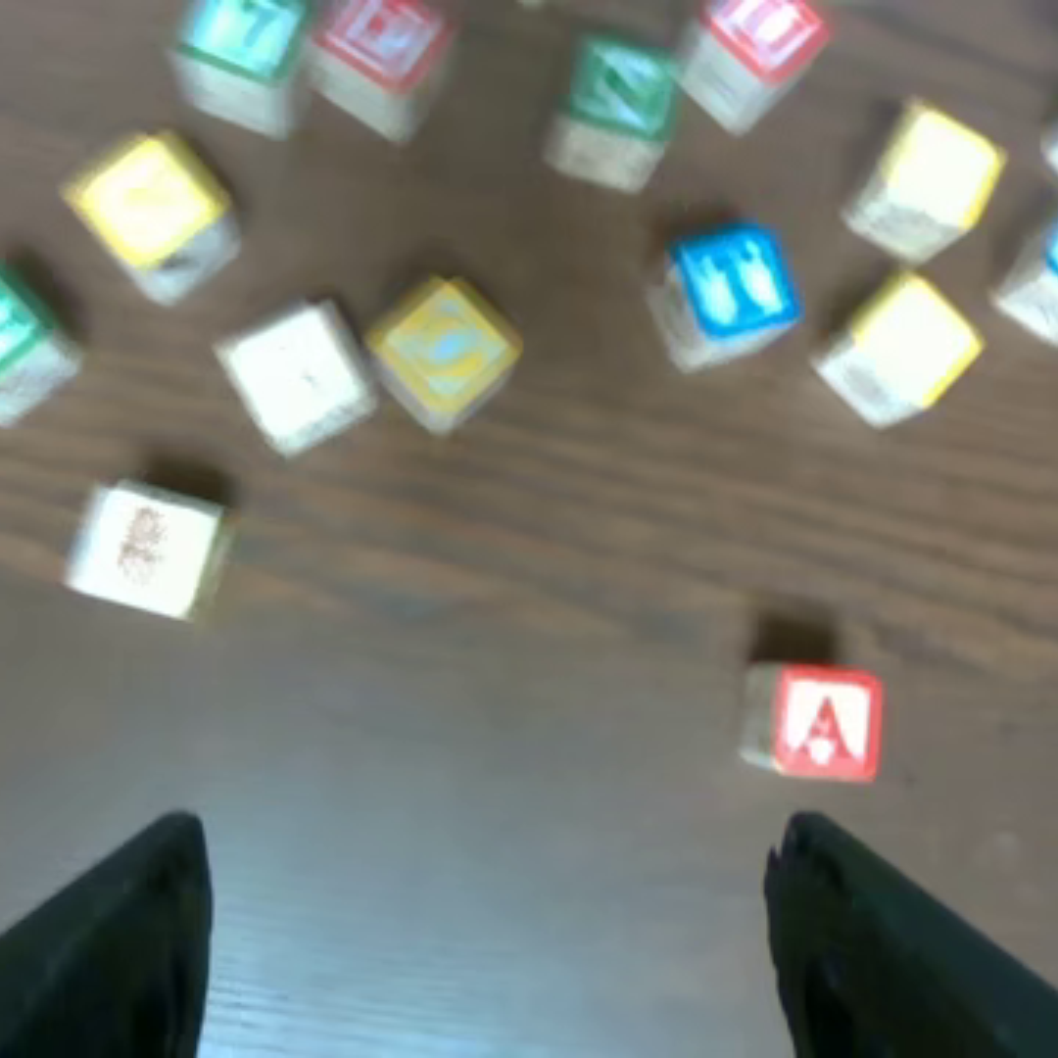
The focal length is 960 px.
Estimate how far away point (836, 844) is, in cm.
8.5
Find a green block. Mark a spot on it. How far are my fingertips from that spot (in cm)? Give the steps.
Where the fingertips would meet: at (474, 867), depth: about 9.5 cm
Green block: at (624, 92), depth: about 28.9 cm
Forward = object depth - fingertip depth = 28.9 - 9.5 = 19.4 cm
Right of the fingertips: about 4.4 cm
Down from the fingertips: about -16.6 cm
Distance = sqrt(forward^2 + right^2 + down^2) = sqrt(19.4^2 + 4.4^2 + (-16.6)^2) = 25.9 cm
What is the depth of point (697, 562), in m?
0.30
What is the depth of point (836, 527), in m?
0.31
